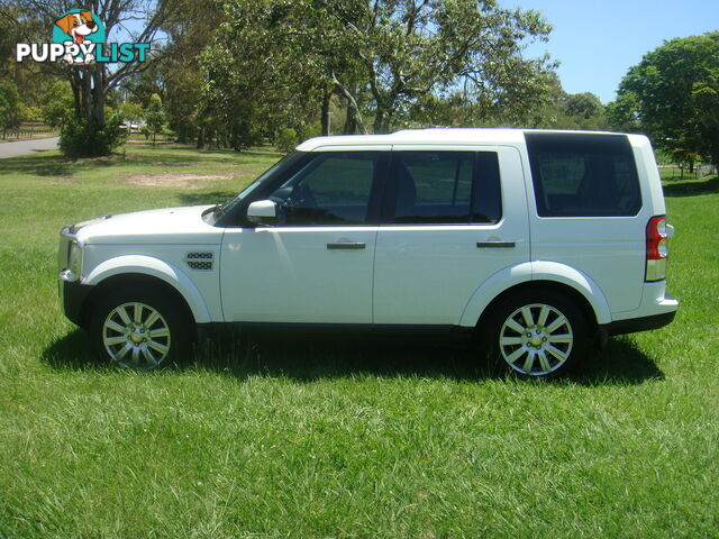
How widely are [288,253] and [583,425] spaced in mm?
2318

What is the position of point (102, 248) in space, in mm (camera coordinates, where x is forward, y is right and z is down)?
(5293, -1915, -155)

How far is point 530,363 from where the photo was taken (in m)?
5.25

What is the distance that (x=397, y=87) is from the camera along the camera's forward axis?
1838 centimetres

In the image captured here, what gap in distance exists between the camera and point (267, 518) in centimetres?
333

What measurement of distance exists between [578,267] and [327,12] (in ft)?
47.6

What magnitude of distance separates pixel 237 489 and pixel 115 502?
1.93 ft

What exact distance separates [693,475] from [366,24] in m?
17.0

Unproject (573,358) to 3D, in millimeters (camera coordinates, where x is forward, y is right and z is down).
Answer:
(5262, 1587, 662)

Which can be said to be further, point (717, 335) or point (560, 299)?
point (717, 335)

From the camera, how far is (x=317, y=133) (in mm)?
63031

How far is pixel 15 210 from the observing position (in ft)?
61.8

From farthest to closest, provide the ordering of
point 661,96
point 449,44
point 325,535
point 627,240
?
1. point 661,96
2. point 449,44
3. point 627,240
4. point 325,535

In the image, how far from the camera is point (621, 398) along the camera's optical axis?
16.1 feet

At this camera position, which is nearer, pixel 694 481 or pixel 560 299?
pixel 694 481

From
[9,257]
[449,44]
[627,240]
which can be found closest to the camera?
[627,240]

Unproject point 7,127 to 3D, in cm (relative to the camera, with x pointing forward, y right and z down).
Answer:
(7075, -3513, -1417)

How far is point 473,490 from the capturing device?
361 cm

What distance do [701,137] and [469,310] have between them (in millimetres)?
40769

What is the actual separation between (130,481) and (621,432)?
9.31 feet

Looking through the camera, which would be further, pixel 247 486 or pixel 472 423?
pixel 472 423

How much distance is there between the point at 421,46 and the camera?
719 inches

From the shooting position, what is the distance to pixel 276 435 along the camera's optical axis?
13.8 feet
